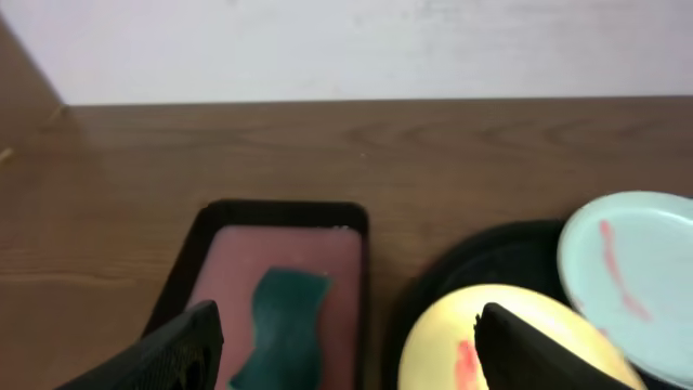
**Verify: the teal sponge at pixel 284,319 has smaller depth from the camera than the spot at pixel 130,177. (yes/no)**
Yes.

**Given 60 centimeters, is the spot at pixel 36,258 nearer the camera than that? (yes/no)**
Yes.

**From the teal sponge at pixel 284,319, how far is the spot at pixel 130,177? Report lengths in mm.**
~339 millimeters.

